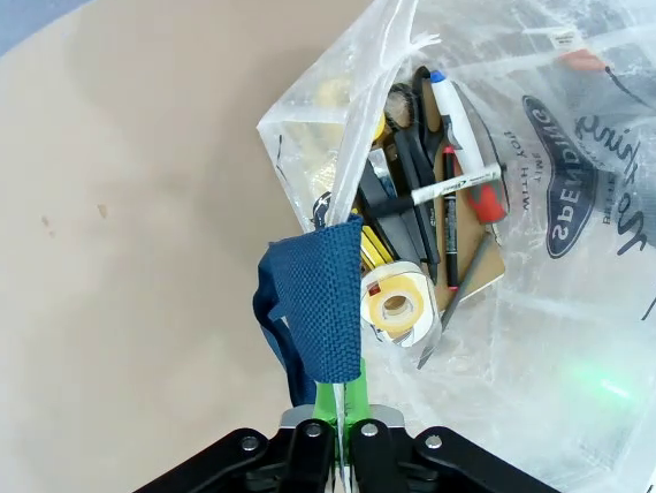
### What's the distance to pixel (99,222) from the camera position?
32.8 cm

### what is distance of pixel (33,99) to the camera
29.8 cm

### Looking at this photo, what's the depth of pixel (159,273)?
34.6 cm

### Can you see whether pixel (183,44) or pixel (333,288) is farther from the camera?
pixel (183,44)

### camera to pixel (113,430) distance pls
34.3 cm

### How far is pixel (82,342) from me, looking through this camera?
33.1 cm

### Pixel (333,288) is how far from pixel (33,99)?
36.0 cm

